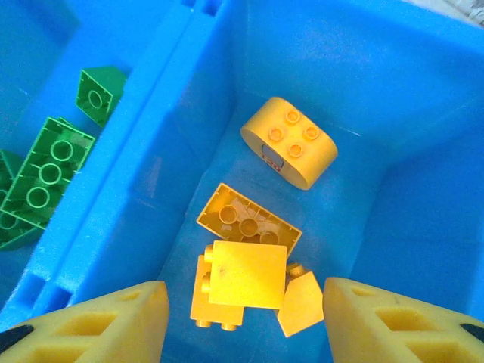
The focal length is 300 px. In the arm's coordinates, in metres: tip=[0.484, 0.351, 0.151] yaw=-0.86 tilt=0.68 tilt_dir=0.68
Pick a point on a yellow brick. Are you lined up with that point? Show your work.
Yellow brick: pixel (247, 275)
Spot straight below the gripper: (243, 278)
Gap right in the image ≈ 0.002 m
Gap up in the image ≈ 0.001 m
Image right, in the arm's axes = (cos(yaw), sin(yaw)) = (cos(-0.86), sin(-0.86)) = (0.652, -0.758)
Image up, in the arm's axes = (-sin(yaw), cos(yaw)) = (0.758, 0.652)
Move = gap right × image right + gap up × image up = 0.002 × (0.652, -0.758) + 0.001 × (0.758, 0.652) = (0.002, -0.001) m
Target = tip + move = (0.484, 0.351) + (0.002, -0.001) = (0.486, 0.350) m
Length of the move = √(0.002² + (-0.001)²) = 0.002 m
Lined up (within 0.02 m)? 0.002 < 0.02, so yes
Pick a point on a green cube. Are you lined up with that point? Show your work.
Green cube: pixel (101, 83)
Spot straight below the gripper: (243, 278)
Gap right in the image ≈ -0.096 m
Gap up in the image ≈ 0.129 m
Image right, in the arm's axes = (cos(yaw), sin(yaw)) = (cos(-0.86), sin(-0.86)) = (0.652, -0.758)
Image up, in the arm's axes = (-sin(yaw), cos(yaw)) = (0.758, 0.652)
Move = gap right × image right + gap up × image up = -0.096 × (0.652, -0.758) + 0.129 × (0.758, 0.652) = (0.035, 0.157) m
Target = tip + move = (0.484, 0.351) + (0.035, 0.157) = (0.519, 0.508) m
Length of the move = √(0.035² + 0.157²) = 0.161 m
Lined up (within 0.02 m)? 0.161 ≥ 0.02, so no
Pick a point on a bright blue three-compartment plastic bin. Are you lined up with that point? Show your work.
Bright blue three-compartment plastic bin: pixel (386, 73)
Spot straight below the gripper: (243, 278)
Gap right in the image ≈ 0.079 m
Gap up in the image ≈ 0.106 m
Image right, in the arm's axes = (cos(yaw), sin(yaw)) = (cos(-0.86), sin(-0.86)) = (0.652, -0.758)
Image up, in the arm's axes = (-sin(yaw), cos(yaw)) = (0.758, 0.652)
Move = gap right × image right + gap up × image up = 0.079 × (0.652, -0.758) + 0.106 × (0.758, 0.652) = (0.132, 0.009) m
Target = tip + move = (0.484, 0.351) + (0.132, 0.009) = (0.616, 0.360) m
Length of the move = √(0.132² + 0.009²) = 0.132 m
Lined up (within 0.02 m)? 0.132 ≥ 0.02, so no
